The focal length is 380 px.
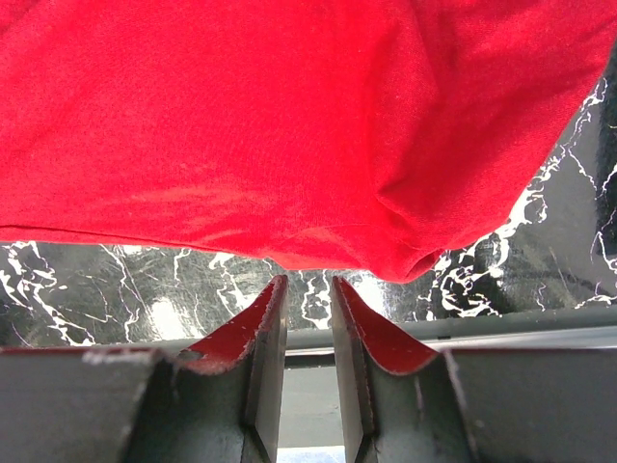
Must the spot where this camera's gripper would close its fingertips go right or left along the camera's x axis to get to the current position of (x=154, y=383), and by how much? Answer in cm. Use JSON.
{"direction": "left", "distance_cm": 1.6}

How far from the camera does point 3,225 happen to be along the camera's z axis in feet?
0.85

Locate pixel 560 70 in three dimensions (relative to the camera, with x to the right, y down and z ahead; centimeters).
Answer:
(11.9, -7.9, 17.9)

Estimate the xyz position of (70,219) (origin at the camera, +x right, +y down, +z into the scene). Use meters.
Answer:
(-0.164, -0.011, 0.254)

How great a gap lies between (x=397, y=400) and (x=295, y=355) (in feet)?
0.93

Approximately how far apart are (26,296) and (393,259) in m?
0.29

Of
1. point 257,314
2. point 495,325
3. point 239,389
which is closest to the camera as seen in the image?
point 239,389

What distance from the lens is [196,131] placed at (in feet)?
0.72

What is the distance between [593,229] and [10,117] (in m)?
0.37

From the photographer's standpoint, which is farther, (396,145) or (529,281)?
(529,281)

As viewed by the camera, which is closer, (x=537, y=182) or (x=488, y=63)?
(x=488, y=63)

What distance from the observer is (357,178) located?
0.21m

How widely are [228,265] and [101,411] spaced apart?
244 millimetres

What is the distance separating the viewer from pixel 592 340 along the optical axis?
307 millimetres

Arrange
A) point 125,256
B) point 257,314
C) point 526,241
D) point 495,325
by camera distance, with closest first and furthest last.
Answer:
point 257,314 < point 526,241 < point 125,256 < point 495,325

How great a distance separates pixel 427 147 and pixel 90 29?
186 millimetres

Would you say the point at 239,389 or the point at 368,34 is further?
the point at 368,34

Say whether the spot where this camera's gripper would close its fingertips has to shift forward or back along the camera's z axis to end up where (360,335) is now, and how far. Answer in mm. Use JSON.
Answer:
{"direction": "back", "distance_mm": 55}

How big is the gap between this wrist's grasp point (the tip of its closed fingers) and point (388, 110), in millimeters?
96

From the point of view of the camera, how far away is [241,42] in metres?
0.19

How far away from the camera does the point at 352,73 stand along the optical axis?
0.640ft

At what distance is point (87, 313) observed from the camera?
1.007ft

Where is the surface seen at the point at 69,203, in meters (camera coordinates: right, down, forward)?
(-0.161, -0.022, 0.248)

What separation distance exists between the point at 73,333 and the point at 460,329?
328mm

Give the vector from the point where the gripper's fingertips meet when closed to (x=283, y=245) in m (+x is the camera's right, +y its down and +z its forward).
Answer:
(-0.017, -0.013, 0.099)

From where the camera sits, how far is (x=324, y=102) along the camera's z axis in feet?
0.67

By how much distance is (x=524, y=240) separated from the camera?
0.832 ft
